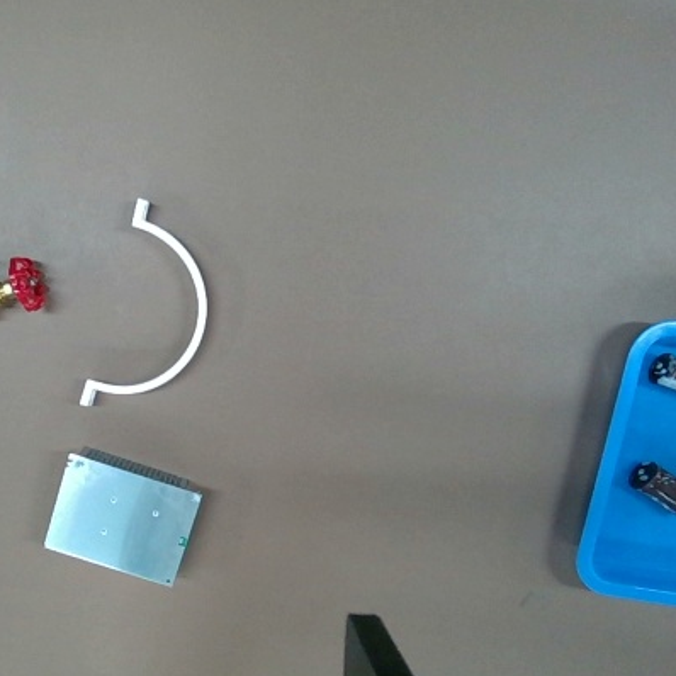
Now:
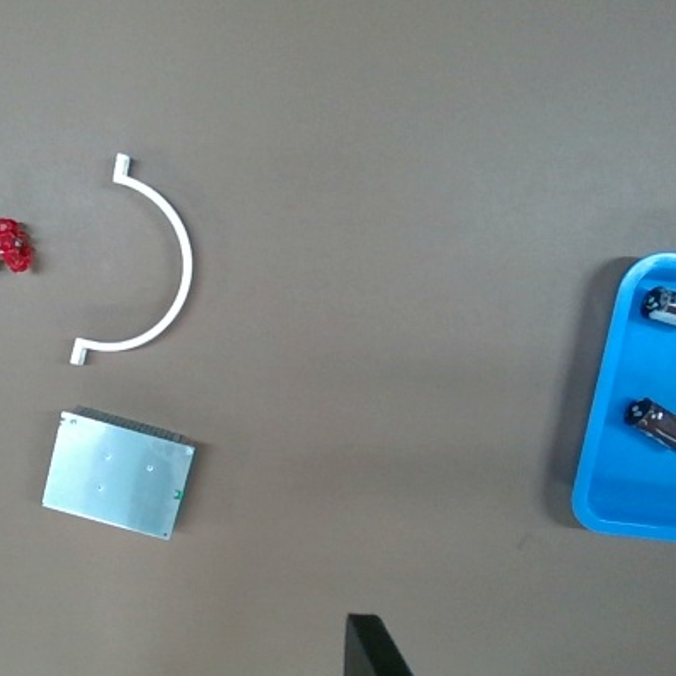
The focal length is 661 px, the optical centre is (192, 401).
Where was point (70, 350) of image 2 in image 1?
[80, 391]
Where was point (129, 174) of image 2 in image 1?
[148, 218]
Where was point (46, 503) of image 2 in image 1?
[48, 545]
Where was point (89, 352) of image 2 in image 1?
[99, 394]
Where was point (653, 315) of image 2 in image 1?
[661, 381]
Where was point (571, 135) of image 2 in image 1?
[586, 201]
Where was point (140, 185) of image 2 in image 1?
[158, 231]
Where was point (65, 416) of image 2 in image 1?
[72, 458]
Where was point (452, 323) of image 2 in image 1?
[463, 380]
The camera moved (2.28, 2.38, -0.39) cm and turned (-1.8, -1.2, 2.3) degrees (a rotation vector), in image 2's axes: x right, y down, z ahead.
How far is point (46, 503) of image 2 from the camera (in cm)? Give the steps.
In image 1: (48, 545)
Lens distortion: small
Without the rotation = (48, 545) rotated by (1.8, 1.2, -2.3) degrees = (69, 528)
Parallax in y = 528 − 503 = 25 px
Pixels from centre = 528 − 401 = 127 px
Depth = (focal length × move down − pixels from centre × move ahead) ÷ parallax = (661 × 2.38 − 127 × (-0.39)) ÷ 25 = (1573.18 − (-49.53)) ÷ 25 = 1622.71 ÷ 25 = 64.9 cm
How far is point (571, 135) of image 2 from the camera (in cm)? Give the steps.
In image 1: (586, 201)
Lens distortion: small
Without the rotation = (586, 201) rotated by (1.8, 1.2, -2.3) degrees = (600, 159)
Parallax in x = 600 − 571 = 29 px
Pixels from centre = 600 − 192 = 408 px
Depth = (focal length × move right − pixels from centre × move ahead) ÷ parallax = (661 × 2.28 − 408 × (-0.39)) ÷ 29 = (1507.08 − (-159.12)) ÷ 29 = 1666.2 ÷ 29 = 57.5 cm
